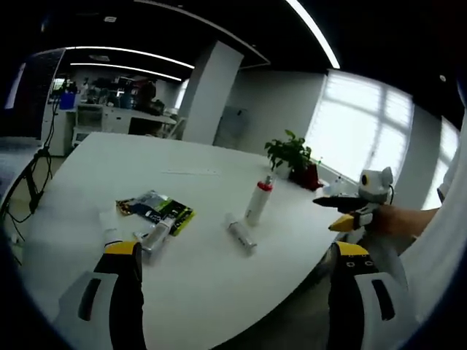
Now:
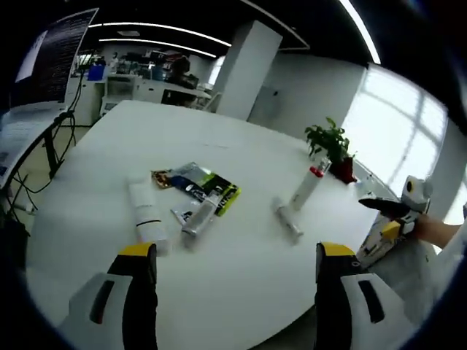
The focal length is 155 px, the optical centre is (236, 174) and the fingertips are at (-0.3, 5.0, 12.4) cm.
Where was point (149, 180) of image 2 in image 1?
[115, 209]
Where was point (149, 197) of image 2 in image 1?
[114, 222]
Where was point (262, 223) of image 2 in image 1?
[215, 240]
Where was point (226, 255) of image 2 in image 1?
[180, 269]
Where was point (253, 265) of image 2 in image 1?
[206, 276]
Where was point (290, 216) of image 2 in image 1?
[244, 230]
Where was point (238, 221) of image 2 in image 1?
[192, 240]
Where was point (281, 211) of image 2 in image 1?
[235, 227]
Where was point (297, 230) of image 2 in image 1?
[249, 242]
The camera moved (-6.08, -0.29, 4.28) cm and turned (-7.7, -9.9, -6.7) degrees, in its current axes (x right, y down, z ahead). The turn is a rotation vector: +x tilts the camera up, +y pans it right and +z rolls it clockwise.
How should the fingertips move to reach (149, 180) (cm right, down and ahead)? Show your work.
Same point in image 1: (115, 209)
Lens distortion: too large to triangulate
Depth ~ 29.2 cm
Right of the camera ~ -18.4 cm
Down from the camera ~ 1.2 cm
From the fingertips = (right, down, depth) - fingertips = (-18.4, 1.2, 29.2) - (-0.3, 5.0, 12.4) = (-18.1, -3.8, 16.8) cm
Between the fingers? no
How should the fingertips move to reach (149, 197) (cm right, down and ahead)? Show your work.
Same point in image 1: (114, 222)
Lens distortion: too large to triangulate
Depth ~ 23.9 cm
Right of the camera ~ -15.3 cm
Down from the camera ~ 3.9 cm
From the fingertips = (right, down, depth) - fingertips = (-15.3, 3.9, 23.9) - (-0.3, 5.0, 12.4) = (-15.0, -1.1, 11.5) cm
Between the fingers? no
